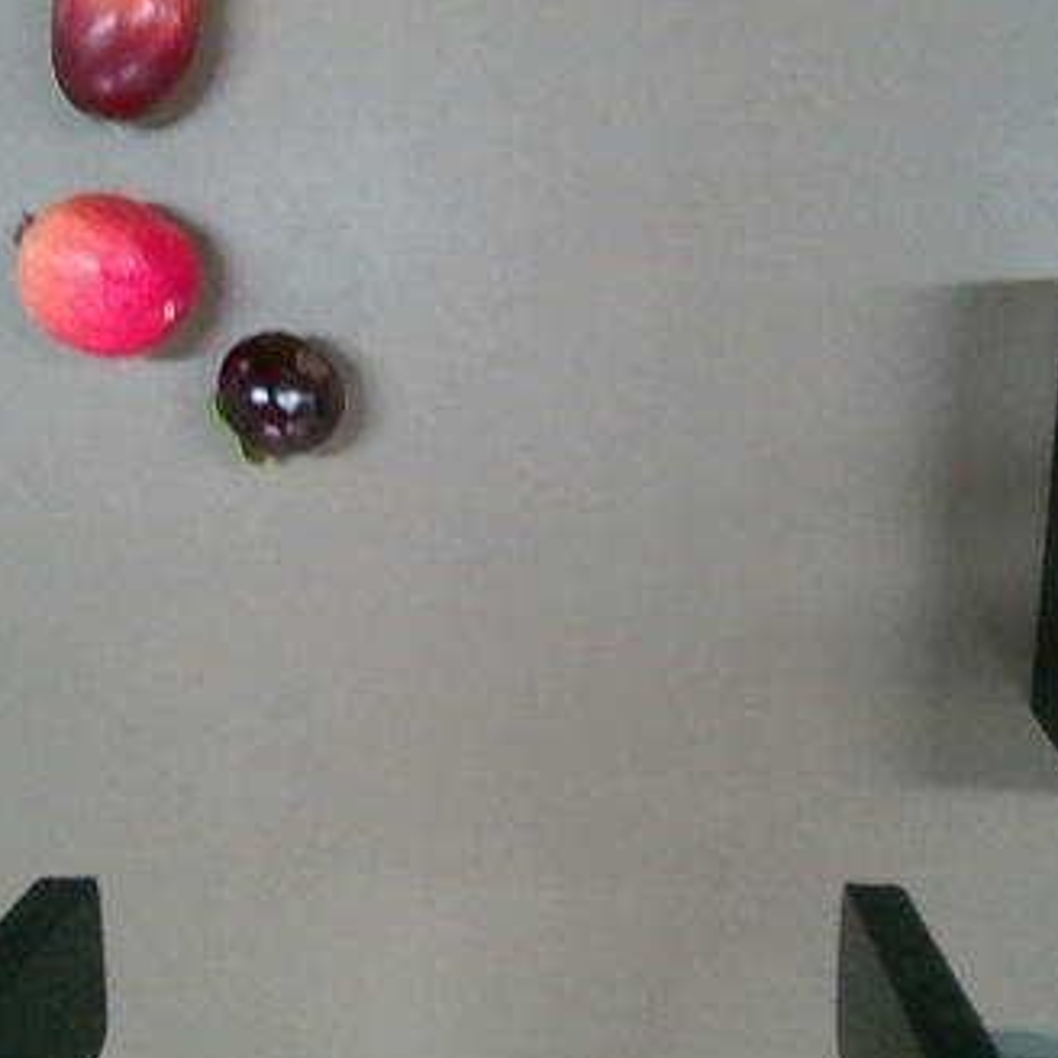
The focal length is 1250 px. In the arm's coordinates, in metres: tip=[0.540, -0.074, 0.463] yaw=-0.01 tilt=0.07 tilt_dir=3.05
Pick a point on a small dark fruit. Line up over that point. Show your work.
Small dark fruit: at (275, 382)
Going straight down, the gripper lands at: (592, 521)
Error right in the image ≈ -0.144 m
Error up in the image ≈ 0.074 m
Image right, in the arm's axes = (cos(yaw), sin(yaw)) = (cos(-0.01), sin(-0.01)) = (1.000, -0.010)
Image up, in the arm's axes = (-sin(yaw), cos(yaw)) = (0.010, 1.000)
Move = error right × image right + error up × image up = -0.144 × (1.000, -0.010) + 0.074 × (0.010, 1.000) = (-0.143, 0.075) m
Target = tip + move = (0.540, -0.074) + (-0.143, 0.075) = (0.397, 0.001) m
Length of the move = √((-0.143)² + 0.075²) = 0.161 m
Already lined up (within 0.02 m)? 0.161 ≥ 0.02, so no
